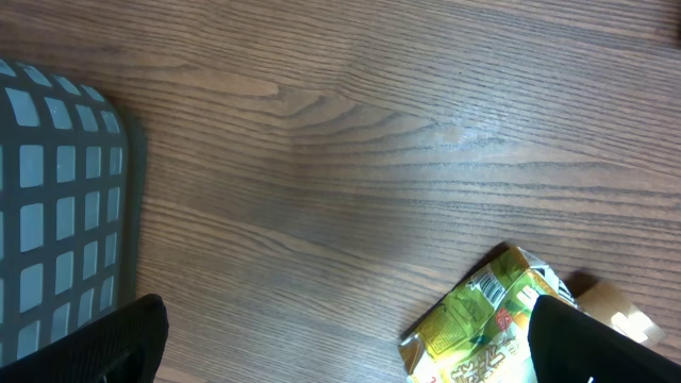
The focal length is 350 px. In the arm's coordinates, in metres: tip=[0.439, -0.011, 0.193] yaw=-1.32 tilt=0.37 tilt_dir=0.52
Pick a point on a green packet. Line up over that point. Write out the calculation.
Green packet: pixel (464, 347)
Where the gripper would land: (364, 208)
Error right in the picture ≈ 0.078 m
Error up in the picture ≈ -0.097 m
Picture right, in the arm's axes = (cos(yaw), sin(yaw)) = (cos(-1.32), sin(-1.32)) = (0.248, -0.969)
Picture up, in the arm's axes = (-sin(yaw), cos(yaw)) = (0.969, 0.248)
Move = error right × picture right + error up × picture up = 0.078 × (0.248, -0.969) + (-0.097) × (0.969, 0.248) = (-0.075, -0.100) m
Target = tip + move = (0.439, -0.011) + (-0.075, -0.100) = (0.364, -0.111) m
Distance to move = √((-0.075)² + (-0.100)²) = 0.125 m
Lined up to begin with (within 0.02 m)? 0.125 ≥ 0.02, so no
